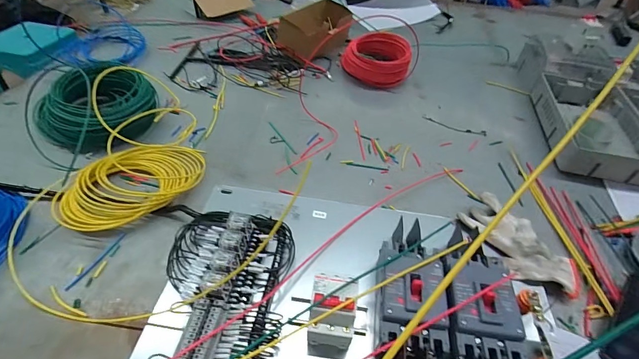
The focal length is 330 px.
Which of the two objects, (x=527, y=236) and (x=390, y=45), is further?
(x=390, y=45)

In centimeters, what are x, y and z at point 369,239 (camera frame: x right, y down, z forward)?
(8.1, 9.5, 52.6)

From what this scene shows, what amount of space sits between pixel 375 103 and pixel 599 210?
485 millimetres

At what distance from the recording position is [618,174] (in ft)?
2.030

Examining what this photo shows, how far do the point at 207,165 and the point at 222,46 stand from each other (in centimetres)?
44.0

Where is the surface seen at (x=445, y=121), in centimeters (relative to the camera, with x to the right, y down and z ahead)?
(29.0, -13.2, 75.3)

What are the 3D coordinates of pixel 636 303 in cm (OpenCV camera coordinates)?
(41.7, 16.3, 42.5)

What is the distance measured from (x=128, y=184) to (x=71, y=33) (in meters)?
1.278

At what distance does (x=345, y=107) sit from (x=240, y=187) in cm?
33.9

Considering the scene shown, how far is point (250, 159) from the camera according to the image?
2.122 feet

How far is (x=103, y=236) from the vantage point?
0.524 m

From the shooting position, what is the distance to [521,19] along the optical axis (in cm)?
115.1

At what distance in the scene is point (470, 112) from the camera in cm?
78.0

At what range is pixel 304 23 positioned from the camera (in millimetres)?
854

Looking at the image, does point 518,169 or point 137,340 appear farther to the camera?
point 518,169

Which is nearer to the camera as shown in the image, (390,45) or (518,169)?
(518,169)

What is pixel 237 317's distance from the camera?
1.272ft

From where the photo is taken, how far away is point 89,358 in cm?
39.8

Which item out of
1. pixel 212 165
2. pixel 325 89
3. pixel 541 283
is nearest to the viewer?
pixel 541 283

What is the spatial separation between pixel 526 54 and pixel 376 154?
0.603 metres

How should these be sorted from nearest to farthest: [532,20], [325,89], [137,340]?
[137,340] < [325,89] < [532,20]

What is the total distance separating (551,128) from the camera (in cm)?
70.3

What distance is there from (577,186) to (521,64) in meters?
0.458
